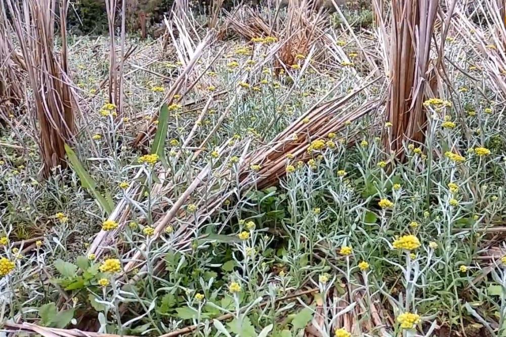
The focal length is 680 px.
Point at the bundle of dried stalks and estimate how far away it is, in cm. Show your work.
Pixel: (306, 135)
Endpoints: (242, 177), (378, 78)
Size in the image = √((378 − 242)² + (177 − 78)²) = 168 px
Real size ≈ 41.9 cm
Distance = focal length × real size ÷ size in the image = 680 × 41.9 ÷ 168 = 169.6 cm
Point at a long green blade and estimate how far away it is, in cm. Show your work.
Pixel: (87, 179)
Endpoints: (65, 144), (110, 213)
Size in the image = √((110 − 65)² + (213 − 144)²) = 82 px
Real size ≈ 19.0 cm
Distance = focal length × real size ÷ size in the image = 680 × 19.0 ÷ 82 = 157.6 cm
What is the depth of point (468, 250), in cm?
140.5
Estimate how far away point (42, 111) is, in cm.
174.1
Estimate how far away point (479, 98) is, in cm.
193.3
